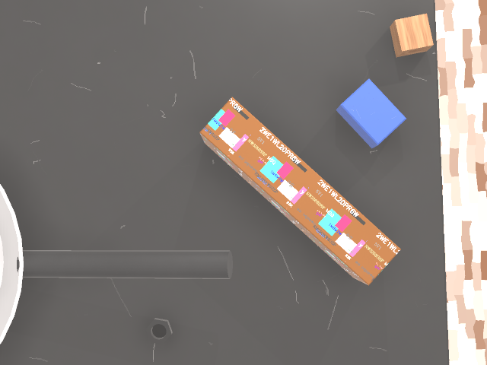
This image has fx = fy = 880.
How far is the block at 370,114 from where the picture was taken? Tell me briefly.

It's 0.715 m away.

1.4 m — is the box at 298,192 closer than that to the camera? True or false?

true

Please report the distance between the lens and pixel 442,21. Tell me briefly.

1.618 m.

